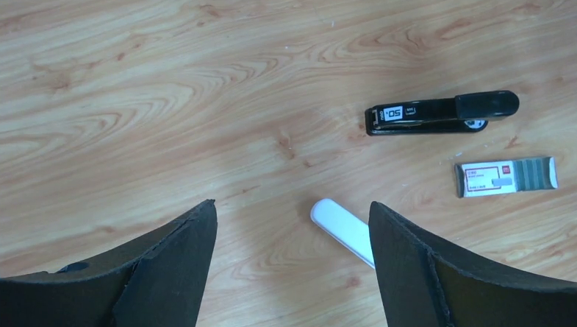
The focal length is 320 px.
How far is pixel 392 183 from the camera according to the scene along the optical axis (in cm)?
36.9

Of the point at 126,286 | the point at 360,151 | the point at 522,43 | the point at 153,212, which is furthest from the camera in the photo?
the point at 522,43

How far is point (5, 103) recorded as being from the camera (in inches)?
13.49

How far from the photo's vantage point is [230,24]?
373 millimetres

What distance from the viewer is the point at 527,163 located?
1.240ft

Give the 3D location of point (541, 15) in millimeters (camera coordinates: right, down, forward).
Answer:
(333, -194, 411)

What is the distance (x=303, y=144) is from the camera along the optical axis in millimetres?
365

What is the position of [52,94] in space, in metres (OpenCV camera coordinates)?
(-0.257, -0.075, 0.348)

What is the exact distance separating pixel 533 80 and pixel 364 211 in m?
0.281

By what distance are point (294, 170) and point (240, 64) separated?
0.450ft

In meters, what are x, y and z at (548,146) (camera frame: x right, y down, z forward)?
(0.329, -0.021, 0.391)

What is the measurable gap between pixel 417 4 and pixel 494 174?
229mm

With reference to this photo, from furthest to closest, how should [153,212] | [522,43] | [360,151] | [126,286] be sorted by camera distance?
[522,43] → [360,151] → [153,212] → [126,286]

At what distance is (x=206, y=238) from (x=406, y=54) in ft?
1.163

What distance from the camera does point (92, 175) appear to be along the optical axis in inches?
13.47

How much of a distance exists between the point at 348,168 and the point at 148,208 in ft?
0.743

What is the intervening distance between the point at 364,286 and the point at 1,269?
1.254ft

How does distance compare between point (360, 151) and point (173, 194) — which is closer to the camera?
point (173, 194)

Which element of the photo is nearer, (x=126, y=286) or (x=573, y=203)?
(x=126, y=286)

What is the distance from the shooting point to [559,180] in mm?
388

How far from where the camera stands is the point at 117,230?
1.109 feet

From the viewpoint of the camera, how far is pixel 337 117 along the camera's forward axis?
37.2cm

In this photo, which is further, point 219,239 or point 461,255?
point 219,239
